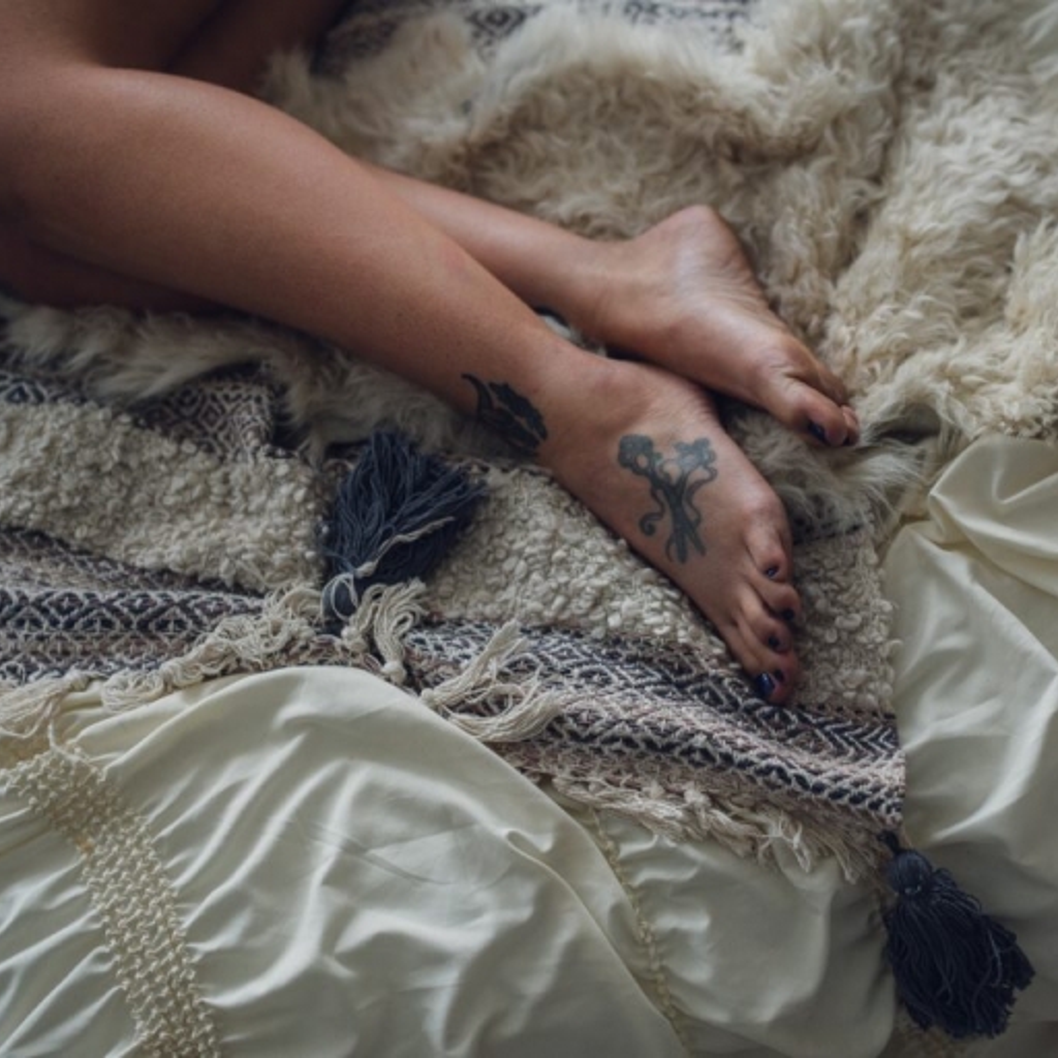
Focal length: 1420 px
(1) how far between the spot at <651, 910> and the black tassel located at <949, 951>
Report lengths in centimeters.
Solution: Straight line: 14.4 centimetres.
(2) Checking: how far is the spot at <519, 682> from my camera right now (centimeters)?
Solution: Somewhere near 73.5 centimetres.
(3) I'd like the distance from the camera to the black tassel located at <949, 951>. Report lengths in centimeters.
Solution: Estimated at 68.0 centimetres.
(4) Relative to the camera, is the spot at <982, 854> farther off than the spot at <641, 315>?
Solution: Nope.
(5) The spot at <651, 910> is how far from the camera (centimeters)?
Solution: 69.4 centimetres.
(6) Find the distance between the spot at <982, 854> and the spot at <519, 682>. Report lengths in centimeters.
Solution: Straight line: 24.7 centimetres.
